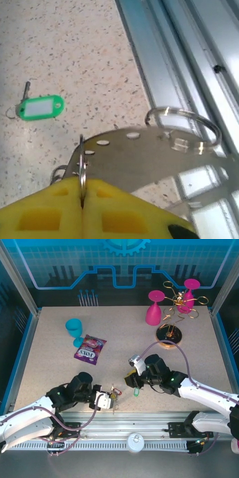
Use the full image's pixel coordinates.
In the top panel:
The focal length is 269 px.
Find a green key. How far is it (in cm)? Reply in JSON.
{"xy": [40, 107], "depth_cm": 26.0}
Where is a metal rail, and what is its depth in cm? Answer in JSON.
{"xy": [190, 35], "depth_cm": 22.8}
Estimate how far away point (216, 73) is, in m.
0.206
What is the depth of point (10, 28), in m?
0.328
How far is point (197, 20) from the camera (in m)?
0.232
